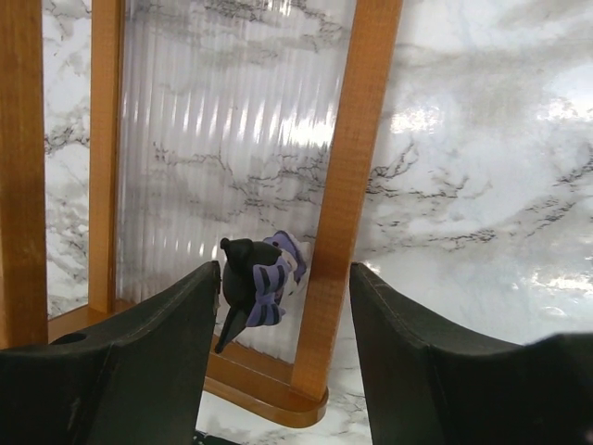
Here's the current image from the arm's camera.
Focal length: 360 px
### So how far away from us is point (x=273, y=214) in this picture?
22.4 centimeters.

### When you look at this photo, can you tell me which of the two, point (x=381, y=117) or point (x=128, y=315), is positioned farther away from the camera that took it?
Point (x=381, y=117).

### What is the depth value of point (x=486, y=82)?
17.1 centimeters.

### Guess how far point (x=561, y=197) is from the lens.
16.8 centimeters.

